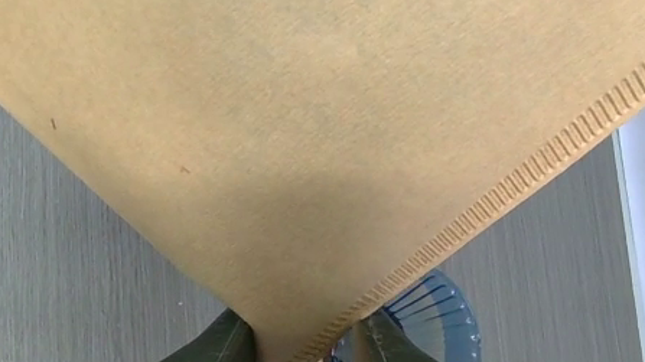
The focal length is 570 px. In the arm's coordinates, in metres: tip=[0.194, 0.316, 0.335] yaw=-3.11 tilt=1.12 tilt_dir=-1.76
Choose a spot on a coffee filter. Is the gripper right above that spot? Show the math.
Coffee filter: pixel (315, 113)
Spot straight below the gripper: (306, 309)
Error right in the picture ≈ -0.021 m
Error up in the picture ≈ 0.030 m
Picture right, in the arm's axes = (cos(yaw), sin(yaw)) = (cos(-3.11), sin(-3.11)) = (-1.000, -0.032)
Picture up, in the arm's axes = (-sin(yaw), cos(yaw)) = (0.032, -1.000)
Move = error right × picture right + error up × picture up = -0.021 × (-1.000, -0.032) + 0.030 × (0.032, -1.000) = (0.022, -0.029) m
New position = tip + move = (0.194, 0.316) + (0.022, -0.029) = (0.216, 0.287) m
Length of the move = √(0.022² + (-0.029)²) = 0.036 m
Lined up (within 0.02 m)? 0.036 ≥ 0.02, so no
